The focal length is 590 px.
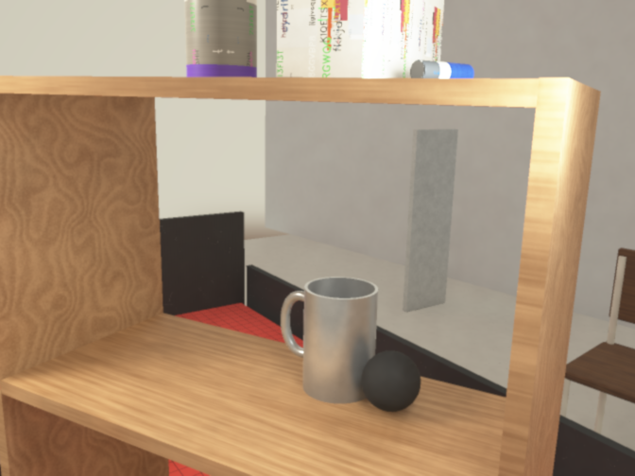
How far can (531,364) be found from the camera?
338 millimetres

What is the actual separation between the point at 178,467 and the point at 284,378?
0.479 m

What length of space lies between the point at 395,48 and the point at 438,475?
0.330 m

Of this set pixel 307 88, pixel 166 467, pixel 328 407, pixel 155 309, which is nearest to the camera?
pixel 307 88

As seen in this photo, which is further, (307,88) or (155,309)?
(155,309)

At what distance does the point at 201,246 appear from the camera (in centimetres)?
168.7

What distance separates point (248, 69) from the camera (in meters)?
0.536

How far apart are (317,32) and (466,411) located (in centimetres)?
38.0

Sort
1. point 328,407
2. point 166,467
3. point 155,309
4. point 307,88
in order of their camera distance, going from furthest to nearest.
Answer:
point 166,467 → point 155,309 → point 328,407 → point 307,88

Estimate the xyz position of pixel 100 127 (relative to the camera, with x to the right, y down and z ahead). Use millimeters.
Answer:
(-248, -126, 678)

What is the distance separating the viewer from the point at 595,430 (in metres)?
2.429

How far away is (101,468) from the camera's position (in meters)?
0.747

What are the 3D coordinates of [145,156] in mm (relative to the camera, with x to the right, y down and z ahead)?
(-215, -103, 744)

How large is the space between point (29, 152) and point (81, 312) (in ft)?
0.633

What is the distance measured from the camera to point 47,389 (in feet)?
1.943

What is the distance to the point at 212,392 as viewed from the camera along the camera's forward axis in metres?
0.592

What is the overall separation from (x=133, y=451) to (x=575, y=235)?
629mm

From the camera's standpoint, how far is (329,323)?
21.96 inches

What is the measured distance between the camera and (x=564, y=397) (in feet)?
6.916

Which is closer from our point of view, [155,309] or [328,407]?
[328,407]

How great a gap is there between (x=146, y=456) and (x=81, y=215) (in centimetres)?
36.0

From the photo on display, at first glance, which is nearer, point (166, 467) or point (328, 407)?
point (328, 407)

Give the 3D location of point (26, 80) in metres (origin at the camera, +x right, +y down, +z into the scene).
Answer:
(-0.246, -0.133, 0.504)
